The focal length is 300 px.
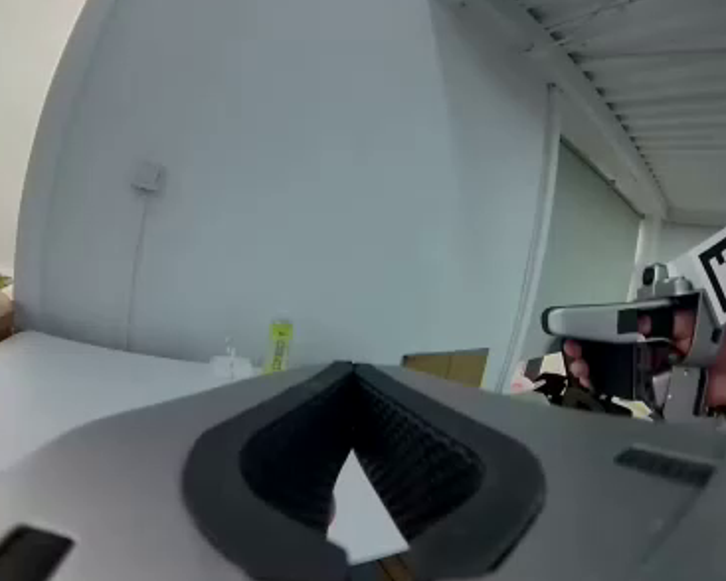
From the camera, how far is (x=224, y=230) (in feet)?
2.82

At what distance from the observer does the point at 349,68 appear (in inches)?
35.78

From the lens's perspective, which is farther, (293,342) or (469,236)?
(469,236)

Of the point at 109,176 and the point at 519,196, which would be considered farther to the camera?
the point at 519,196

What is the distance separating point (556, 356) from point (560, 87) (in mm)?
2570

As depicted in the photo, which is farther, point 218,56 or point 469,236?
point 469,236

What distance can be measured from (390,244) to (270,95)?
2.352 ft

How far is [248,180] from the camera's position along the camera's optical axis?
33.66 inches

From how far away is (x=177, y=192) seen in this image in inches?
29.90

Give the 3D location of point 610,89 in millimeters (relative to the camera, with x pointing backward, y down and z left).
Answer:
(-1808, -1640, -2235)

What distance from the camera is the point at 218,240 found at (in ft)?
2.82

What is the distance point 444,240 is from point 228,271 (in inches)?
36.73

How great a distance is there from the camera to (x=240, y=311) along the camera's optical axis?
3.117 feet

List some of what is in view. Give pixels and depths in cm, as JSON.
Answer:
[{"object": "yellow-green bottle", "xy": [279, 342], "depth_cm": 78.2}]

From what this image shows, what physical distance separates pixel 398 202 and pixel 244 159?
622 millimetres

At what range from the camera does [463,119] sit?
49.38 inches

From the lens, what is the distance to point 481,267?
1536 mm

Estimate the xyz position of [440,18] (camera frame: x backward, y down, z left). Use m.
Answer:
(-1.048, -1.293, -0.396)
